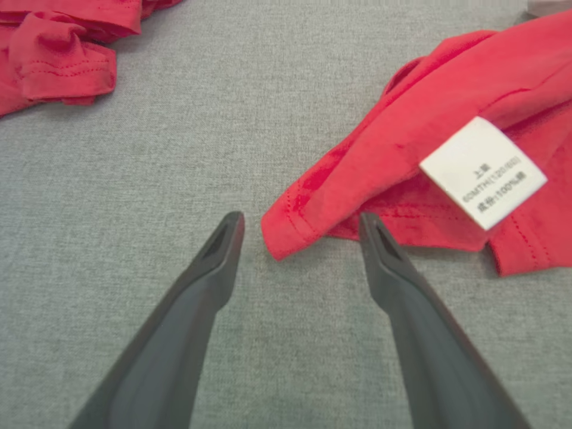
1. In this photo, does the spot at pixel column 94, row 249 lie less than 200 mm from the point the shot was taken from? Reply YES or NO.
YES
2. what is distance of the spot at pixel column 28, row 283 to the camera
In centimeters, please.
From the lens, the spot at pixel column 28, row 283 is about 13.2 cm away.
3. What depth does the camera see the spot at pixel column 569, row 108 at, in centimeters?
The distance between the lens and the spot at pixel column 569, row 108 is 10.8 cm.
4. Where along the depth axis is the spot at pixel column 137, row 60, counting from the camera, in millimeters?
From where the picture was taken, the spot at pixel column 137, row 60 is about 190 mm away.
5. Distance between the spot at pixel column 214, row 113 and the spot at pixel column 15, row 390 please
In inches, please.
Going straight from the spot at pixel column 214, row 113 to the spot at pixel column 15, row 390 covers 6.2 in.
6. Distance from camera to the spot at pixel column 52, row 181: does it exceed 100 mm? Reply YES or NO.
YES
